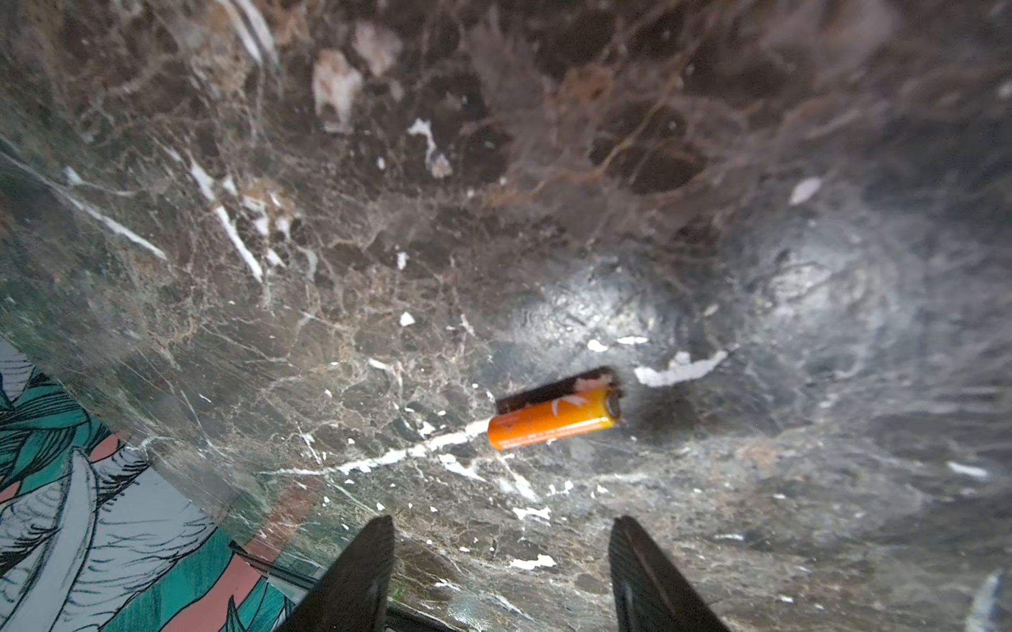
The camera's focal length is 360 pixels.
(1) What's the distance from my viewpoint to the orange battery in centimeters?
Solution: 10.0 cm
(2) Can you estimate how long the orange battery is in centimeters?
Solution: 4.2 cm
